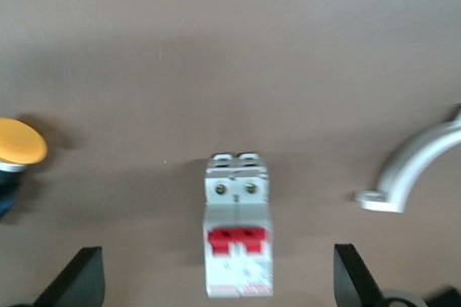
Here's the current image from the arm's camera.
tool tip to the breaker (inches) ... 2
